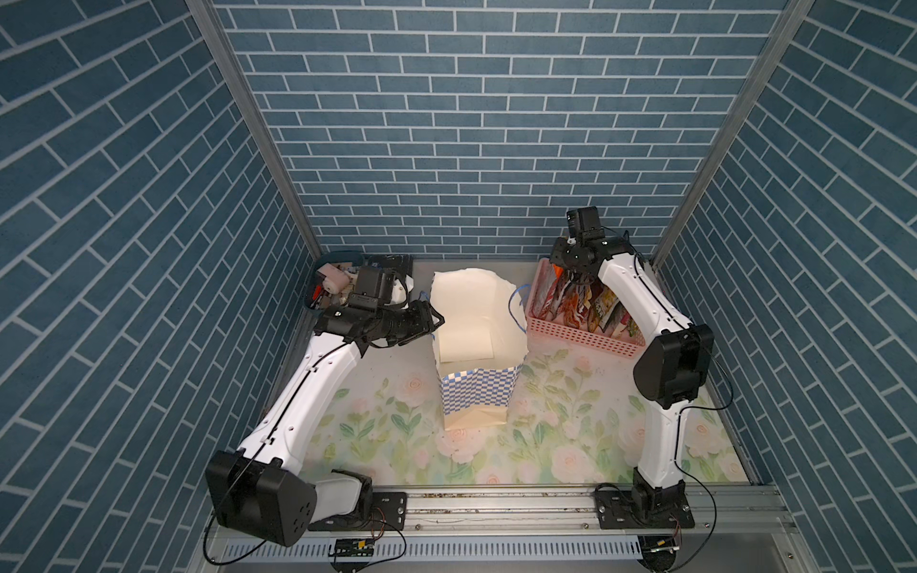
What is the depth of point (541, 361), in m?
0.99
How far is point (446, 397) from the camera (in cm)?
71.8
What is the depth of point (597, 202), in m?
1.09
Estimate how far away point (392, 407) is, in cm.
90.3
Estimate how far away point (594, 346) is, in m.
1.00
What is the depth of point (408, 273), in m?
1.20
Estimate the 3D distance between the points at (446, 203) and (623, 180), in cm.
53.2
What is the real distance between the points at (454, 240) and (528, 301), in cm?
35.8
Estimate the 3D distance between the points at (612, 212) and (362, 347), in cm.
91.8
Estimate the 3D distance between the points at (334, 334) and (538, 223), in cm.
81.0
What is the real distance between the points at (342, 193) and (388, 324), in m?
0.61
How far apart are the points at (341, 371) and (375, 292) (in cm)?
14.1
